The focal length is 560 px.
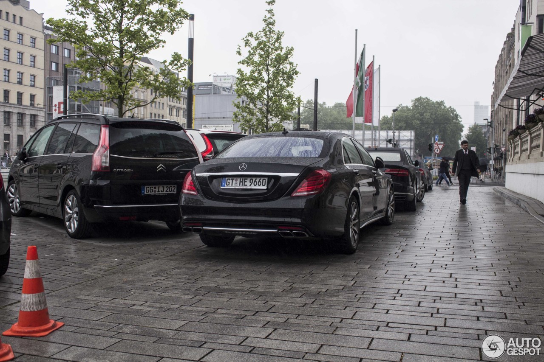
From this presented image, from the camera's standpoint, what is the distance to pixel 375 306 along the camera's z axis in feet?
14.0

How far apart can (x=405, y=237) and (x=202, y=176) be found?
3506mm

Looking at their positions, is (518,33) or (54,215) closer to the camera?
(54,215)

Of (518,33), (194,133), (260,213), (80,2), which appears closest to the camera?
(260,213)

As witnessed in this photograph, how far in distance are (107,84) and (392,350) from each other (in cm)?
1457

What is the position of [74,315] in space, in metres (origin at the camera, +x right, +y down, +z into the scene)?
(-1.40, 0.96, 4.00)

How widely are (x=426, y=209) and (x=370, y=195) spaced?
21.2 feet

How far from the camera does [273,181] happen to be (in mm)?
5957

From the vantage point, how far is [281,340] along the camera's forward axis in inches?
136

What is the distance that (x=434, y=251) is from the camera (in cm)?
694

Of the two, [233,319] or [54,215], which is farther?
[54,215]

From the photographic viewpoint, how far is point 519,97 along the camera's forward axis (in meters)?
19.4

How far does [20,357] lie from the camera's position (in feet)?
10.5

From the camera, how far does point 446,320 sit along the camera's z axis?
12.8 ft

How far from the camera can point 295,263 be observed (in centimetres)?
606

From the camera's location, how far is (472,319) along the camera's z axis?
3916mm

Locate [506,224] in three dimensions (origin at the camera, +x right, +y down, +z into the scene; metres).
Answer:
(4.19, 0.78, 10.08)

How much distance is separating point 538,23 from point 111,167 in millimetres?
35208

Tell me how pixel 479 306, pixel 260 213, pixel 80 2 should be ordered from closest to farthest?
pixel 479 306 → pixel 260 213 → pixel 80 2

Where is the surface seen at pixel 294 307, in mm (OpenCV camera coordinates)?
(167, 952, 4227)

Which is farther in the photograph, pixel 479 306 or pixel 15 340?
pixel 479 306

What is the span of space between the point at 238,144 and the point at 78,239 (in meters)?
2.57

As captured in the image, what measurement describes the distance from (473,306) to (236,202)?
8.88 feet
